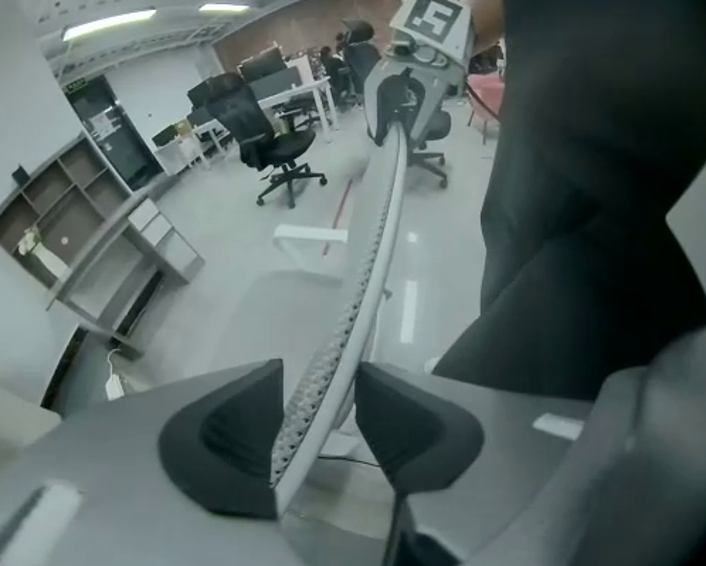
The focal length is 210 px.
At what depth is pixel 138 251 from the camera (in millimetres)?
1173

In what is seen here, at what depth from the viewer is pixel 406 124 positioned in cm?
22.6

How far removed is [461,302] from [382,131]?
3.237ft

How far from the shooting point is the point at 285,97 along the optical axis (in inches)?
76.25

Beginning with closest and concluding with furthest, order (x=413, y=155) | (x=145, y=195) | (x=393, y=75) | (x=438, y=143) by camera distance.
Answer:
(x=393, y=75)
(x=145, y=195)
(x=413, y=155)
(x=438, y=143)

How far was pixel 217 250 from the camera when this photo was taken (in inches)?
60.57

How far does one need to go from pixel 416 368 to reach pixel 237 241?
154.2cm

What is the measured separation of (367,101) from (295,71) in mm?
2711

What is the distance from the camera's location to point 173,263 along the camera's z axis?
124.4cm

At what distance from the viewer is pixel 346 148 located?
2.23m

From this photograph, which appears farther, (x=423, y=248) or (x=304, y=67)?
(x=304, y=67)

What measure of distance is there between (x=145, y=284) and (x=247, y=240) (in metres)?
0.93

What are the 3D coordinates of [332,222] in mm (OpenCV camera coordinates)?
(-143, -441, 1499)

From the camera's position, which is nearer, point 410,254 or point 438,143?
point 410,254

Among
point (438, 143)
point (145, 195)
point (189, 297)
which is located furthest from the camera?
point (438, 143)

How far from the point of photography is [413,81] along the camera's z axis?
20.1cm

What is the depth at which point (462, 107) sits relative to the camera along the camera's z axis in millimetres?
2618

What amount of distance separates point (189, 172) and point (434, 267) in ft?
15.46

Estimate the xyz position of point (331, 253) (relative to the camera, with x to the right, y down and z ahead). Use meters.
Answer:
(-0.135, -0.186, 1.320)

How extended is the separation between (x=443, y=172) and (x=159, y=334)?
7.869 ft

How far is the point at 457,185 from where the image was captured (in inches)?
59.88

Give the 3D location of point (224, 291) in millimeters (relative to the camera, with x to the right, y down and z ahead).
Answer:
(-856, 72, 1280)
